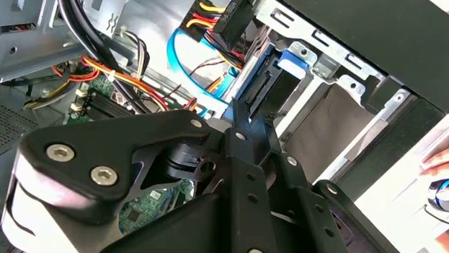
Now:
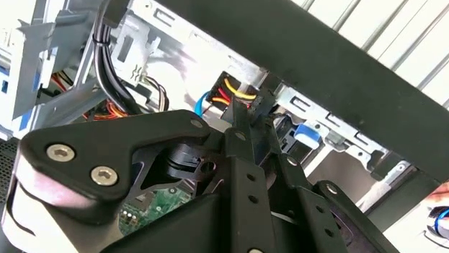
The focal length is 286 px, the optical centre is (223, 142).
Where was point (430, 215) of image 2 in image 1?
[431, 187]
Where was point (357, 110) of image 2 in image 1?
[348, 22]
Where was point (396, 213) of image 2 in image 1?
[394, 153]
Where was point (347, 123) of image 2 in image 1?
[336, 41]
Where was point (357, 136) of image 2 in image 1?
[348, 58]
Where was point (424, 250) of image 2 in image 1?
[425, 227]
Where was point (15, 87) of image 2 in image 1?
out of view
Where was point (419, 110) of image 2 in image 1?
[420, 20]
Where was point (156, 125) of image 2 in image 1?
on the gripper
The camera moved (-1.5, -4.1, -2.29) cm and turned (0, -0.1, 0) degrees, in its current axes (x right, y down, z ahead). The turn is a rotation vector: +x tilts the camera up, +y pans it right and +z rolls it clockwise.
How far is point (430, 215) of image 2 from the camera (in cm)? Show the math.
In image 1: (431, 187)
Lens distortion: small
With the camera's turn undone = (431, 187) rotated by (0, 0.1, 0) degrees = (432, 187)
Parallax in y = 187 - 215 = -28 px
Pixels from centre = 187 - 142 = 45 px
Depth = (focal length * move down - pixels from centre * move ahead) / parallax = (286 * (-4.1) - 45 * (-2.29)) / (-28) = (-1172.6 - (-103.05)) / (-28) = -1069.55 / (-28) = 38.2 cm
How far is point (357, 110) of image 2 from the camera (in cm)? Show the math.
In image 1: (348, 22)
Lens distortion: small
With the camera's turn undone = (348, 22) rotated by (0, 0.1, 0) degrees = (349, 22)
Parallax in y = 22 - 110 = -88 px
Pixels from centre = 22 - 142 = -120 px
Depth = (focal length * move down - pixels from centre * move ahead) / parallax = (286 * (-4.1) - (-120) * (-2.29)) / (-88) = (-1172.6 - 274.8) / (-88) = -1447.4 / (-88) = 16.4 cm
